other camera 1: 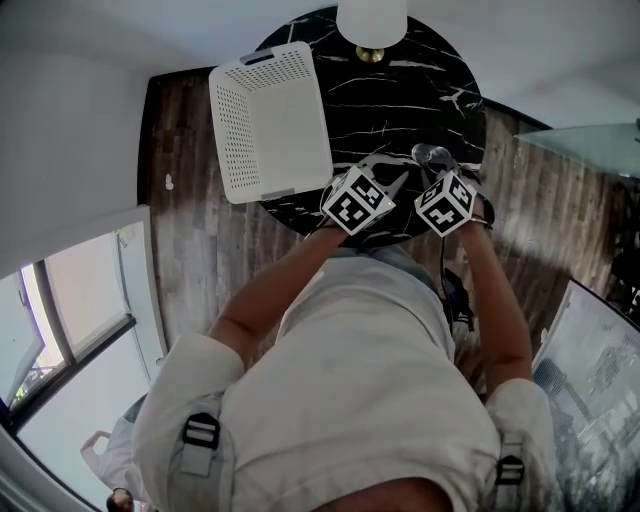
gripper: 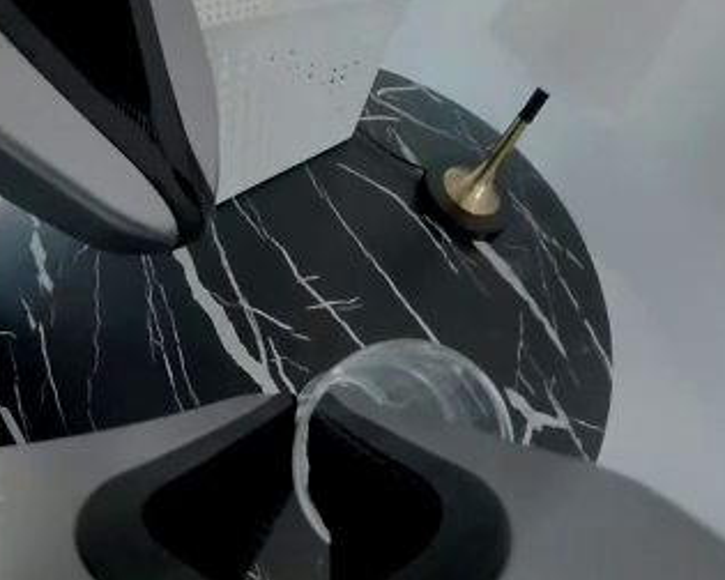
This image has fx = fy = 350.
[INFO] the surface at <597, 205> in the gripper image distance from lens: 47.5 centimeters.
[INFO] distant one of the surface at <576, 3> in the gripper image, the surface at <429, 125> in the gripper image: The surface at <429, 125> in the gripper image.
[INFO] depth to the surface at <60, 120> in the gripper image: 4.5 centimeters.
